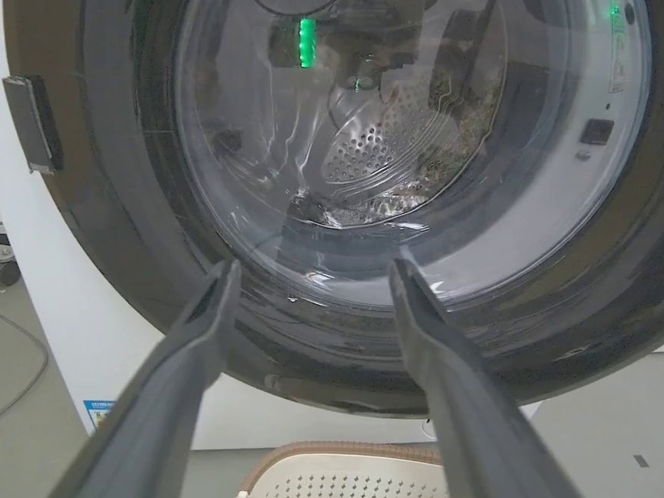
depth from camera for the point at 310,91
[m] About 0.31 metres
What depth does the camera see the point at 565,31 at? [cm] About 29 centimetres
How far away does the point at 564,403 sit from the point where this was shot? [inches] About 26 inches
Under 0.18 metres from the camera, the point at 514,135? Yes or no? No
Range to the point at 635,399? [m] About 0.69 metres
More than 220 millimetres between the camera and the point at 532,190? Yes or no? Yes
